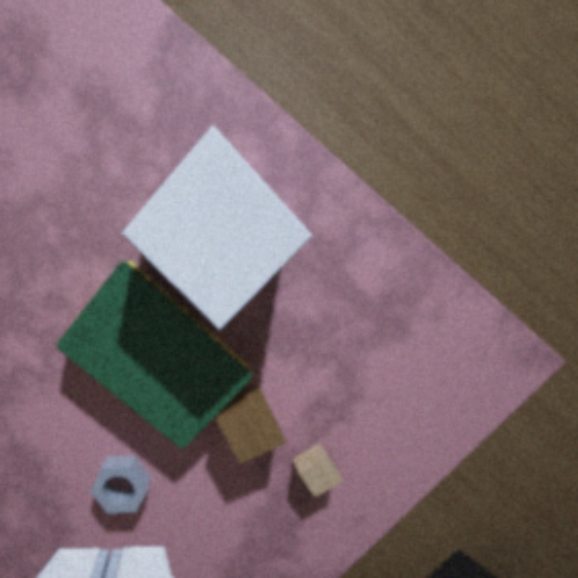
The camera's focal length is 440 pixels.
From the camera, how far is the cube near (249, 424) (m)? 0.284 m from the camera.
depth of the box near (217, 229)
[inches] I'd estimate 9.1 in.
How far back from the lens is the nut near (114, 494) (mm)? 294 mm or so.
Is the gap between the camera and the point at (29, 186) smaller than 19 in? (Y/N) Y
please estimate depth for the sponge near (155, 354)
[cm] Around 27.6 cm.
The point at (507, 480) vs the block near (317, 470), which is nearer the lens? The block near (317, 470) sits closer.
